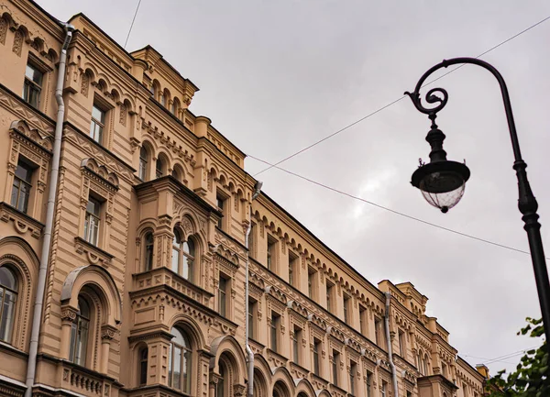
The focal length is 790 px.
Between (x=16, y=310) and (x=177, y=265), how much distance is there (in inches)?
269

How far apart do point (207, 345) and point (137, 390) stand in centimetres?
380

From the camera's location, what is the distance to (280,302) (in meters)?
35.1

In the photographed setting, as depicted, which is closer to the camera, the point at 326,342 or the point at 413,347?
the point at 326,342

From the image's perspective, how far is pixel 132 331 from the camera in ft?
81.9

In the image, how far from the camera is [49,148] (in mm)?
23953

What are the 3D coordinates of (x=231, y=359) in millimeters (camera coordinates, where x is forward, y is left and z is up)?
(29734, 1630, -6040)

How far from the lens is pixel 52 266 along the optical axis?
22.4m

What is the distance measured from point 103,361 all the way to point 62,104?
7953 mm

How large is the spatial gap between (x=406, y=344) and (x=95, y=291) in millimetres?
27871

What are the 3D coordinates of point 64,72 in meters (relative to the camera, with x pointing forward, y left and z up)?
(25.34, 6.71, 4.01)

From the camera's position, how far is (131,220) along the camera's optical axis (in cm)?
2667

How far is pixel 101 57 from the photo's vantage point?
26.9 metres

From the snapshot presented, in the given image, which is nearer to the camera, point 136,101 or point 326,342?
point 136,101

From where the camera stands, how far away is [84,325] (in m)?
23.4

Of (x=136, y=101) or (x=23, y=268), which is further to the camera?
(x=136, y=101)

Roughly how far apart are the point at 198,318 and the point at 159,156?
21.1 ft

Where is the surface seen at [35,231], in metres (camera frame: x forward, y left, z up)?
(22.50, 6.79, -0.93)

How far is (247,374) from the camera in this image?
30.3m

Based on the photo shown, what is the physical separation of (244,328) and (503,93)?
2157cm

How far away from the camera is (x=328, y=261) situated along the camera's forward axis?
41031 millimetres

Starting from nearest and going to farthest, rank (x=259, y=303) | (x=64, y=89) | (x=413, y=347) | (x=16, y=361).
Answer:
(x=16, y=361), (x=64, y=89), (x=259, y=303), (x=413, y=347)

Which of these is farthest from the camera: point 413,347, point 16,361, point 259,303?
point 413,347
